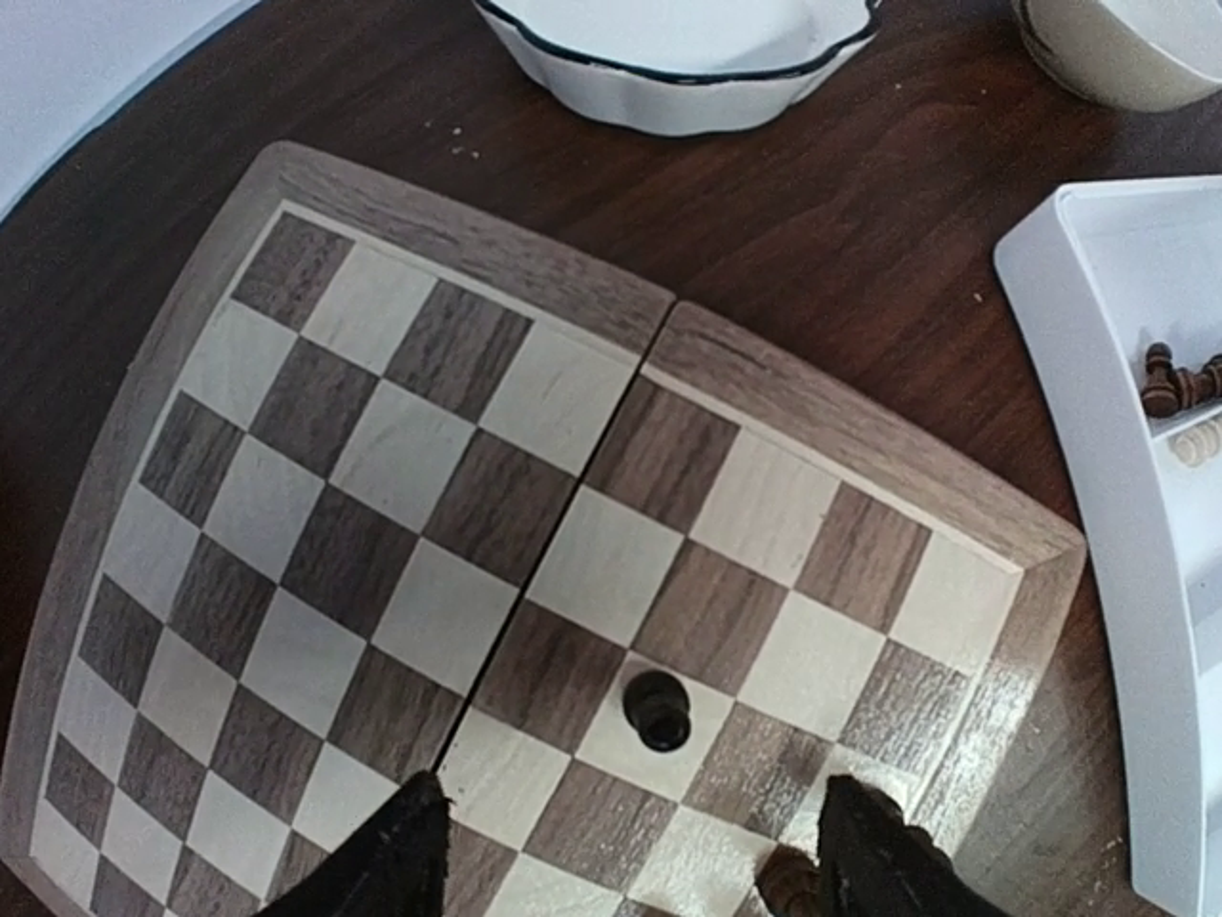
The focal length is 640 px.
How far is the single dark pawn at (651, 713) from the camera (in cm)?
13.8
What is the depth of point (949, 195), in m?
0.20
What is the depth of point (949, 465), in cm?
15.9
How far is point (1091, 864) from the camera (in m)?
0.17
